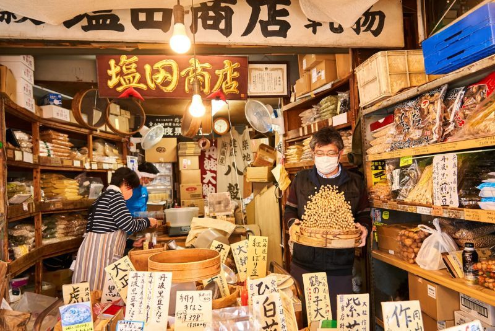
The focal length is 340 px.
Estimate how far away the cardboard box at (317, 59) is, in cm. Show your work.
Opposite edges: (301, 66), (334, 54)
Real span ≈ 38.7 cm
Span in the image = √((334 - 301)² + (66 - 54)²) = 35 px
Distance from the camera = focal length · real span / span in the image = 340 · 38.7 / 35 = 375.9 cm
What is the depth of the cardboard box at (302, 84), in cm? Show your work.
Opposite edges: (308, 71), (296, 97)
Real span ≈ 33.9 cm
Span in the image = √((308 - 296)² + (97 - 71)²) = 29 px
Distance from the camera = focal length · real span / span in the image = 340 · 33.9 / 29 = 397.4 cm
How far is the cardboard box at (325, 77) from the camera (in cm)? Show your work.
Opposite edges: (335, 60), (312, 90)
Real span ≈ 40.5 cm
Span in the image = √((335 - 312)² + (90 - 60)²) = 38 px
Distance from the camera = focal length · real span / span in the image = 340 · 40.5 / 38 = 362.4 cm
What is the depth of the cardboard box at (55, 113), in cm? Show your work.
Opposite edges: (40, 110), (70, 115)
Real span ≈ 36.4 cm
Span in the image = √((70 - 40)² + (115 - 110)²) = 30 px
Distance from the camera = focal length · real span / span in the image = 340 · 36.4 / 30 = 412.5 cm
